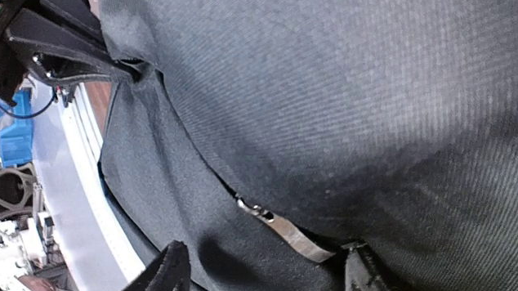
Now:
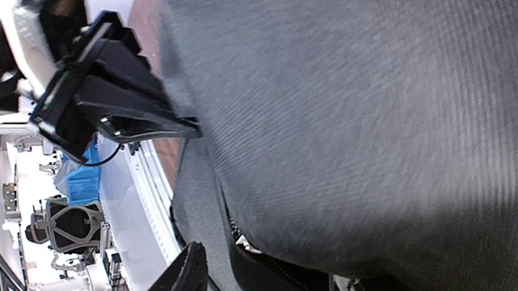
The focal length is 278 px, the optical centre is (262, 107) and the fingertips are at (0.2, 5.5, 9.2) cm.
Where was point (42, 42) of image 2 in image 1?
out of view
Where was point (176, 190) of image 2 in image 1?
[105, 141]
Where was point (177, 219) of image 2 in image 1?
[107, 174]
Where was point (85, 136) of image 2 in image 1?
[14, 78]
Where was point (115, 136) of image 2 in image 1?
[46, 78]
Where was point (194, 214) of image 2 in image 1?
[125, 167]
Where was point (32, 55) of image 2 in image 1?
out of view
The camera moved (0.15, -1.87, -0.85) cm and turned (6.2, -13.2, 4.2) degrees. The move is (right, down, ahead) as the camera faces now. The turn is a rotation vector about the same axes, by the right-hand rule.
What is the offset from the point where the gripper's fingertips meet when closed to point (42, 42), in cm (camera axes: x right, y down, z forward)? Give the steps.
Match in image 1: out of view, so can't triangulate
Estimated depth: about 9.7 cm
Right of the camera: about -10.2 cm
Down from the camera: about -3.0 cm
From the fingertips = (right, down, depth) - fingertips = (-10.2, -3.0, 9.7) - (0.2, 5.5, 9.2) = (-10.4, -8.5, 0.5) cm
Between the fingers? no
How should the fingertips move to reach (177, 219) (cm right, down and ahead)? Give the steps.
Match in image 1: (107, 174)
Lens distortion: too large to triangulate
Estimated depth: about 19.8 cm
Right of the camera: about -6.6 cm
Down from the camera: about 8.7 cm
From the fingertips = (right, down, depth) - fingertips = (-6.6, 8.7, 19.8) - (0.2, 5.5, 9.2) = (-6.8, 3.2, 10.6) cm
Between the fingers? no
